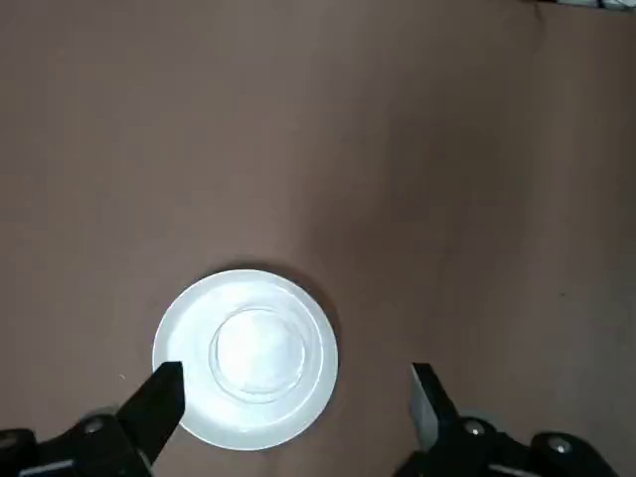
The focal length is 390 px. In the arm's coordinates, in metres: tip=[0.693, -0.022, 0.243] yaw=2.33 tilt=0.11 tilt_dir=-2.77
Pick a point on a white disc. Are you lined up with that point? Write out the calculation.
White disc: pixel (252, 340)
Going straight down, the gripper lands at: (305, 289)
Gap right in the picture ~ -0.053 m
Gap up in the picture ~ -0.053 m
Picture right, in the arm's axes = (cos(yaw), sin(yaw)) = (cos(2.33), sin(2.33)) = (-0.688, 0.725)
Picture up, in the arm's axes = (-sin(yaw), cos(yaw)) = (-0.725, -0.688)
Move = gap right * picture right + gap up * picture up = -0.053 * (-0.688, 0.725) + (-0.053) * (-0.725, -0.688) = (0.075, -0.002) m
Target = tip + move = (0.693, -0.022) + (0.075, -0.002) = (0.768, -0.024) m
Distance to move = sqrt(0.075**2 + (-0.002)**2) = 0.075 m
Lined up (within 0.02 m)? 0.075 >= 0.02, so no
